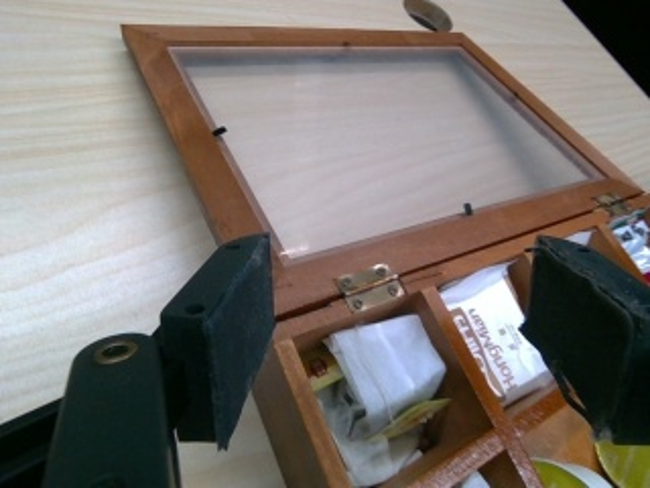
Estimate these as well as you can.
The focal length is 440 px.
Q1. Is the wooden box at pixel <271, 397> nearer than 9 cm to the camera or not? Write 1 for yes and 0 for no.
A1. 0

Q2. which is nearer, the printed white sachet at pixel <488, 326> or the folded white tea bag at pixel <382, 367>
A2. folded white tea bag

Q3. Is the worktop at pixel <35, 204> or the spot at <340, 230> the nearer one?
A3. worktop at pixel <35, 204>

Q4. Find the real distance, not the image one, between the folded white tea bag at pixel <382, 367> and the printed white sachet at pixel <488, 326>. [centimetres] Number only.
A4. 6.3

Q5. how far away is the brass hinge at pixel <372, 283> from the camera in this shot
[centimetres] Number only.
A5. 16.4

Q6. Work out how far the brass hinge at pixel <372, 283> is from the worktop at pixel <35, 204>. [centimetres] Number only.
A6. 14.6

